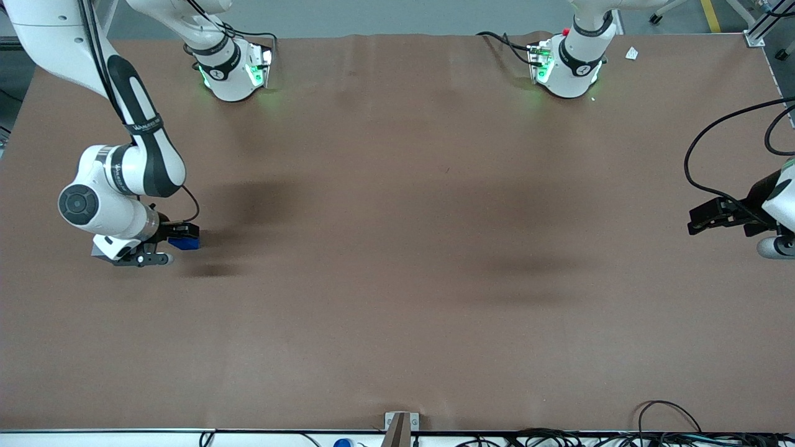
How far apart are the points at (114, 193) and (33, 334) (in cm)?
60.1
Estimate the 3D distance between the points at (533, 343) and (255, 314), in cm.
71.2
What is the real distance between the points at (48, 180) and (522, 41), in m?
1.520
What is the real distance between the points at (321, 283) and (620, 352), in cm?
77.4
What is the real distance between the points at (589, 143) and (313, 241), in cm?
85.6
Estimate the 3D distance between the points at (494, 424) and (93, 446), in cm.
94.6
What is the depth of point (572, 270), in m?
1.084
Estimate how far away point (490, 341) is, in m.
1.025
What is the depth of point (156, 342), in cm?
103.9
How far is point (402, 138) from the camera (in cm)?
123.9
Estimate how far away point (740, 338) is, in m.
1.013
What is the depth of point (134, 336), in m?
1.045
